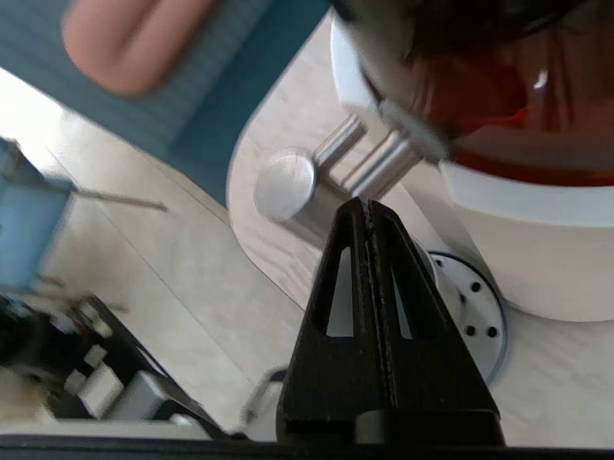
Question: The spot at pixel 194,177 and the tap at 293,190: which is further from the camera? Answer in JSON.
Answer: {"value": "spot at pixel 194,177"}

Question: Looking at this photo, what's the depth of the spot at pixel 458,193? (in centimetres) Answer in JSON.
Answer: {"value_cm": 13.7}

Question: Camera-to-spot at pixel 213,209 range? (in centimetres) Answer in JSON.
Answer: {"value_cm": 169.6}

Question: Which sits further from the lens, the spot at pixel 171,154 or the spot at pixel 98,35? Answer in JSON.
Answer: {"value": "spot at pixel 171,154"}

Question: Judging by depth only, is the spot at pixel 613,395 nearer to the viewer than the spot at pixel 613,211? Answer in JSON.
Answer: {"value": false}

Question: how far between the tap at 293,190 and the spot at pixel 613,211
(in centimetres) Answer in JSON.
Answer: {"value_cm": 9.4}

